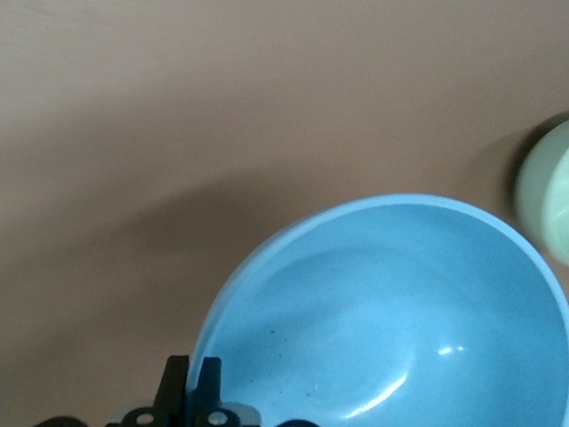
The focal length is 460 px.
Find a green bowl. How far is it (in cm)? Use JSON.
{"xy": [542, 219], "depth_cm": 36.0}
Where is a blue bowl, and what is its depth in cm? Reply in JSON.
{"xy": [399, 321], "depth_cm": 16.9}
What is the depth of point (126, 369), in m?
0.360
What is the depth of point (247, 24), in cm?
30.9
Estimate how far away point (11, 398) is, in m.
0.340
